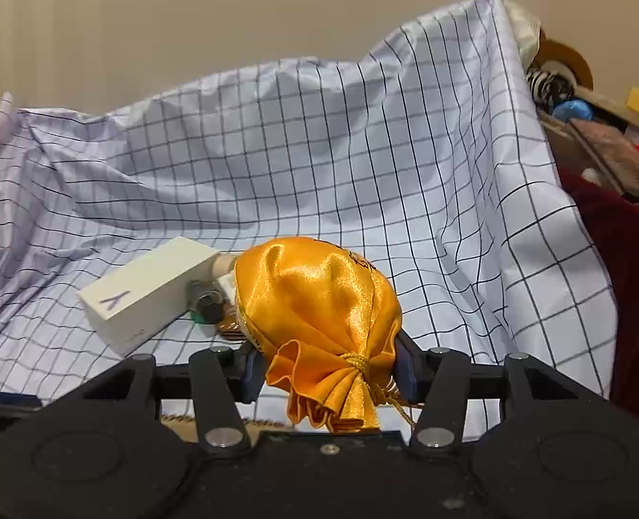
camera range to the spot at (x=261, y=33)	52 cm
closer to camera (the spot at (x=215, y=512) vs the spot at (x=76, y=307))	the spot at (x=215, y=512)
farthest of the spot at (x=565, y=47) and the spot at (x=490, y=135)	the spot at (x=565, y=47)
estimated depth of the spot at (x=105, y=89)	54 cm
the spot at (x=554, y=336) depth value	25 cm
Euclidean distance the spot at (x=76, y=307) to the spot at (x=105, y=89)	40 cm
